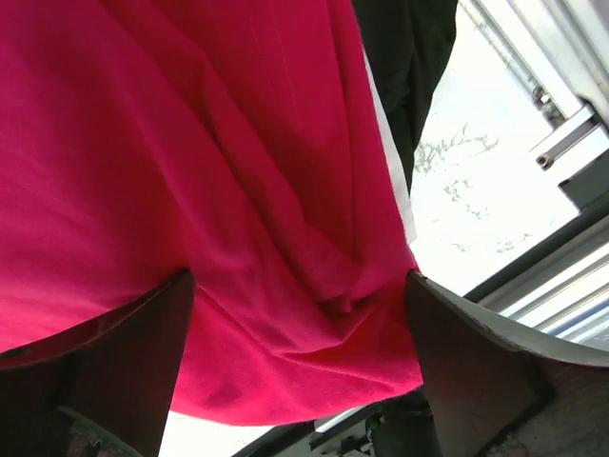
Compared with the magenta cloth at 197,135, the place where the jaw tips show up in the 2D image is lower.
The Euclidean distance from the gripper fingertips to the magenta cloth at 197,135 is 2.6 inches.
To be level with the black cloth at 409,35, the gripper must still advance 3.3 inches.
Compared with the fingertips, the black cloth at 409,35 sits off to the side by 1.9 inches to the right.
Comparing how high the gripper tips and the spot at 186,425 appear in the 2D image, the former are higher.
